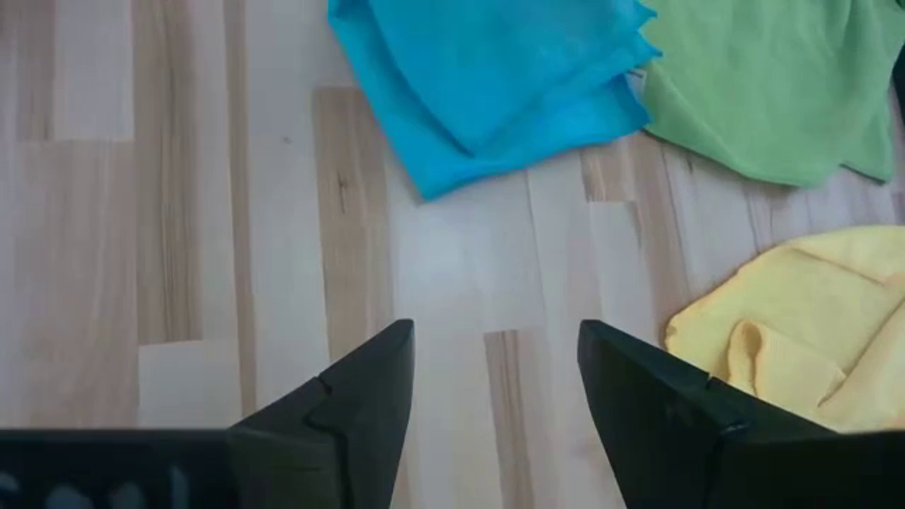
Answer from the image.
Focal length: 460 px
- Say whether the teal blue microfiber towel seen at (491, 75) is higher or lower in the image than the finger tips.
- higher
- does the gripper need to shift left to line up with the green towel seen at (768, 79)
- no
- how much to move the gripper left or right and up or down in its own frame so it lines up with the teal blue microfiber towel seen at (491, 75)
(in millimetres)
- right: 11 millimetres, up: 62 millimetres
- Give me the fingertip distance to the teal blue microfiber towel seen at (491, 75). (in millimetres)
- approx. 223 millimetres
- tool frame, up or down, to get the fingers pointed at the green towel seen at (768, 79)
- up
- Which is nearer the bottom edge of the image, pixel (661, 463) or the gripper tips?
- pixel (661, 463)
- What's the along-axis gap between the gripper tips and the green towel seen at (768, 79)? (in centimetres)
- approx. 33.1 centimetres
